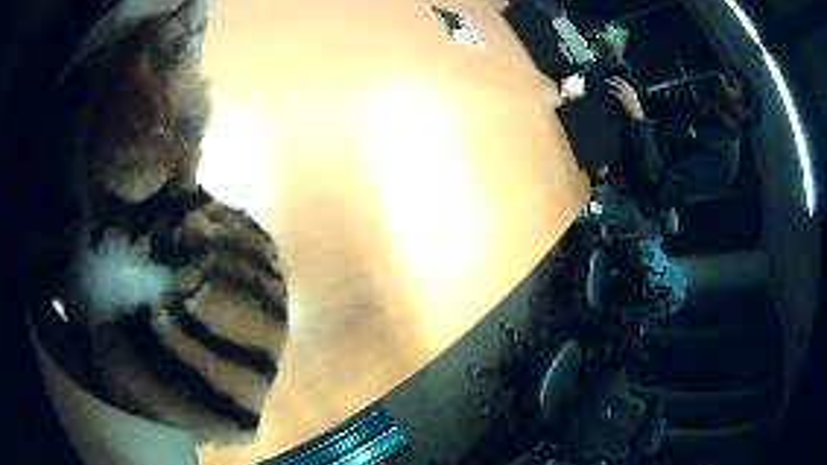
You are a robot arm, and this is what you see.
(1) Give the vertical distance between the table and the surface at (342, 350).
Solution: about 0.0 centimeters
